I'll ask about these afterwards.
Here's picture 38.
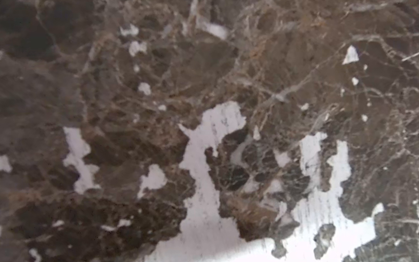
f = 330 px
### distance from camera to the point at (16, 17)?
roughly 4.4 inches

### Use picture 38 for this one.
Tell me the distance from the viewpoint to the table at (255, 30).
roughly 4.8 inches

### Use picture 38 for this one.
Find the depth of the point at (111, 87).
roughly 4.5 inches

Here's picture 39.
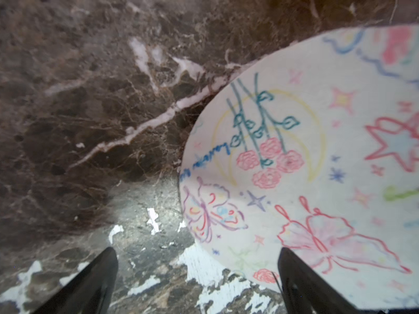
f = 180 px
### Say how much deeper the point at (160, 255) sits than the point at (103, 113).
roughly 1.5 inches

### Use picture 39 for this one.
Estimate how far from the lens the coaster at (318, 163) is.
roughly 3.8 inches

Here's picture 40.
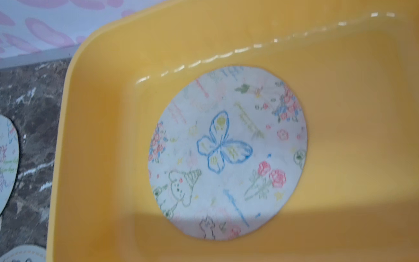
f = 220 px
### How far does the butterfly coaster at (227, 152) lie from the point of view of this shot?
roughly 8.4 inches

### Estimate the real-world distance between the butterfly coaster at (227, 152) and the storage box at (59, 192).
roughly 6.1 inches

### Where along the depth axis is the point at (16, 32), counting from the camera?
roughly 16.1 inches

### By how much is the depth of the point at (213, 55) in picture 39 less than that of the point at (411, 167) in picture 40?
1.8 inches

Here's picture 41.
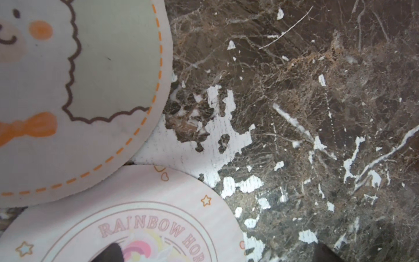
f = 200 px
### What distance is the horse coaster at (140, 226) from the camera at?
roughly 5.5 inches

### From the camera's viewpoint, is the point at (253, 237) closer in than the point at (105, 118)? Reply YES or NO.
NO

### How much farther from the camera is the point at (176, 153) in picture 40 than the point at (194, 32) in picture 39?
5.3 inches

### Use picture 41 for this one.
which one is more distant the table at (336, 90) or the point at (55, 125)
the table at (336, 90)

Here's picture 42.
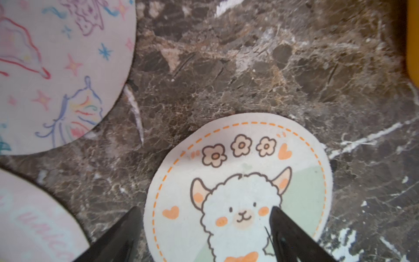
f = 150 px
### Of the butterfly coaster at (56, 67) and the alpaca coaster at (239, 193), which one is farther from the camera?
the alpaca coaster

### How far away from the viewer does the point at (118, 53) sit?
roughly 3.8 inches

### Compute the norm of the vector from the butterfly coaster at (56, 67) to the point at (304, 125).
roughly 7.3 inches

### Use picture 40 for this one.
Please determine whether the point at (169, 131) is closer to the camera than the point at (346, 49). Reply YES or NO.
NO

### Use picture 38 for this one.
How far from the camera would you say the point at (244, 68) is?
roughly 4.8 inches

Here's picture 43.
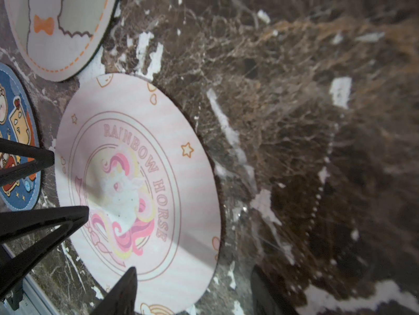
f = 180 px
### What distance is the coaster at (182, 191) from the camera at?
roughly 4.4 inches

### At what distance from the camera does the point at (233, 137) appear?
roughly 3.7 inches

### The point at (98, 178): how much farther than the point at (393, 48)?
roughly 2.8 inches

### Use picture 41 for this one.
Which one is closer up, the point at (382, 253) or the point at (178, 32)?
the point at (178, 32)

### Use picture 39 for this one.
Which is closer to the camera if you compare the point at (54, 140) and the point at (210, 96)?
the point at (54, 140)

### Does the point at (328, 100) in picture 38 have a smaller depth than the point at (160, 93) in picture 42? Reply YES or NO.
NO

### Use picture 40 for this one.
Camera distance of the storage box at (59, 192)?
roughly 8.3 inches

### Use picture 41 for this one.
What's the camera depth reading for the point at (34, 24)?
roughly 4.6 inches

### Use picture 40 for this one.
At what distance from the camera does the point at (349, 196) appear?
roughly 6.6 inches

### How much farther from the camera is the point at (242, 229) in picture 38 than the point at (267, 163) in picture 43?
1.4 inches

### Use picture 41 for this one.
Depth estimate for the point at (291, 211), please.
roughly 7.1 inches

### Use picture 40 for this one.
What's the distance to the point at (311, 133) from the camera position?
roughly 7.6 inches

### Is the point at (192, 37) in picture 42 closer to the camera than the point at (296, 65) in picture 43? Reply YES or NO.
NO

